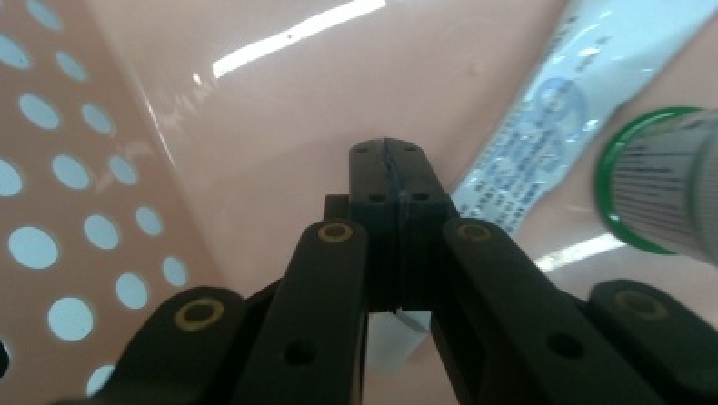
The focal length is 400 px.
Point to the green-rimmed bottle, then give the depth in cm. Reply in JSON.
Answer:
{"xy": [695, 189], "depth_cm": 7.9}

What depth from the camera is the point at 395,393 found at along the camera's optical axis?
0.419ft

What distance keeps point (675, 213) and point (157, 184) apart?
13.4 centimetres

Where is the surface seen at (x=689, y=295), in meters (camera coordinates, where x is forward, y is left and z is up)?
(0.111, -0.094, -0.026)

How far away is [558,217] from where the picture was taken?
0.11 meters

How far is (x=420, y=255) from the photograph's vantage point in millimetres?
77

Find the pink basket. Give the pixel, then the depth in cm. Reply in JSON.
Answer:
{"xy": [113, 97], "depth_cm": 11.7}

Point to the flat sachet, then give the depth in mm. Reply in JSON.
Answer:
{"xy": [538, 117], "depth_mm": 110}

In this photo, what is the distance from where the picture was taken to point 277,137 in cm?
12.2

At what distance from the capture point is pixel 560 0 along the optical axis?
10.7cm

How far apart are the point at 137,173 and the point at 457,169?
93 mm

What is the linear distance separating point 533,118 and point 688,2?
48 millimetres

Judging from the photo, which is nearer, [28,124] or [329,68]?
[28,124]

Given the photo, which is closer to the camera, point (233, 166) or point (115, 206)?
point (115, 206)

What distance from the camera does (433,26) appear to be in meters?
0.11

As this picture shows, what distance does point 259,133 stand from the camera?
4.85 inches

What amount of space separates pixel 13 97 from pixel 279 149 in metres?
0.06

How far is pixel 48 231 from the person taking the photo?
8.4cm

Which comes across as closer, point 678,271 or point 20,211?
point 20,211

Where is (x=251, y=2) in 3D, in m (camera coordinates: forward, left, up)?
(0.119, 0.033, 0.061)
